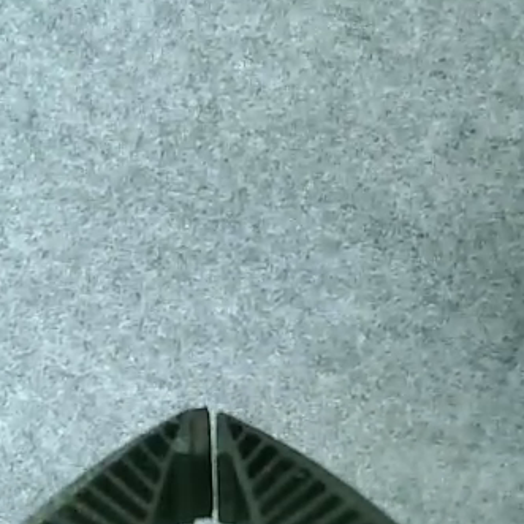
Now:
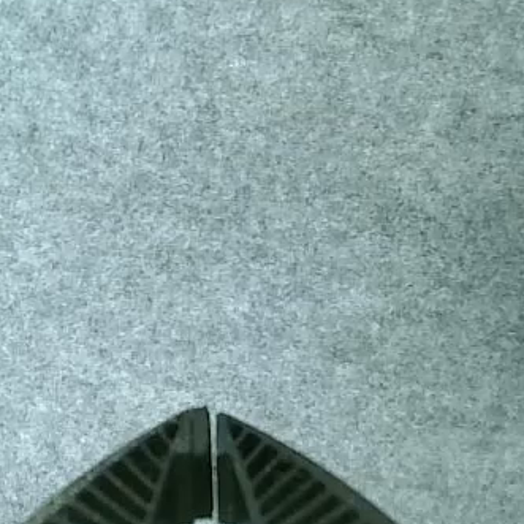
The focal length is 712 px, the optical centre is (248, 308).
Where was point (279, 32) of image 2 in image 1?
[286, 38]
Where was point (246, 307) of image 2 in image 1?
[234, 310]
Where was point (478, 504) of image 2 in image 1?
[450, 520]
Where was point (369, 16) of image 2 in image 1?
[377, 29]
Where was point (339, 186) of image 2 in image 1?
[335, 195]
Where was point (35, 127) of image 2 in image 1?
[34, 113]
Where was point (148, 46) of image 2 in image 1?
[154, 41]
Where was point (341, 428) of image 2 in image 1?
[320, 436]
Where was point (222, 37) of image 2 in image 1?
[229, 38]
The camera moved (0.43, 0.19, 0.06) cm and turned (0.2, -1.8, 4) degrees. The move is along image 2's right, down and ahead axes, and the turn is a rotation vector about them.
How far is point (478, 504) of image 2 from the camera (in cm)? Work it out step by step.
Match in image 1: (450, 520)
Lens distortion: small
Corrected for the turn = (450, 520) rotated by (-0.2, 1.8, -4) degrees = (489, 509)
Disparity in x = 489 - 478 = 11 px
Pixels from centre = 489 - 248 = 241 px
Depth = (focal length * move right - pixels from centre * move ahead) / disparity = (712 * 0.43 - 241 * 0.06) / 11 = (306.16 - 14.46) / 11 = 291.7 / 11 = 26.5 cm
